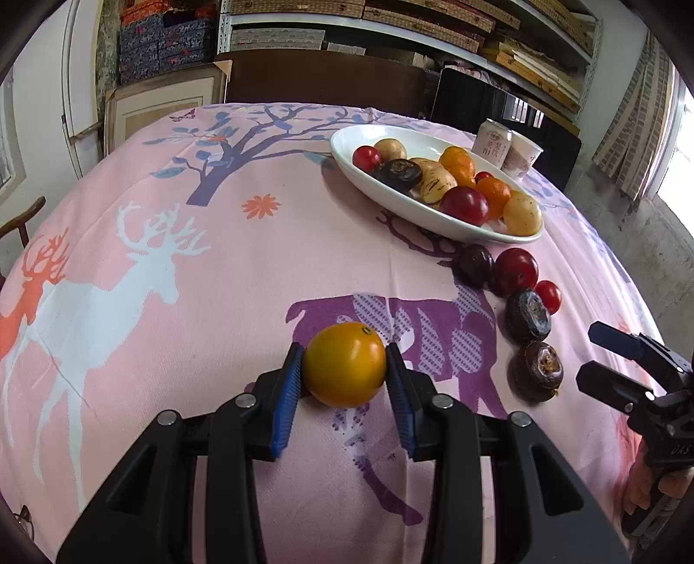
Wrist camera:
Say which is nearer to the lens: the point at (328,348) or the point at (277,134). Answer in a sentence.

In the comparison between the point at (328,348) and the point at (277,134), the closer to the camera is the point at (328,348).

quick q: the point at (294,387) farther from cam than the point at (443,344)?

no

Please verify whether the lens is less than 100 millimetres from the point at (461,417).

yes

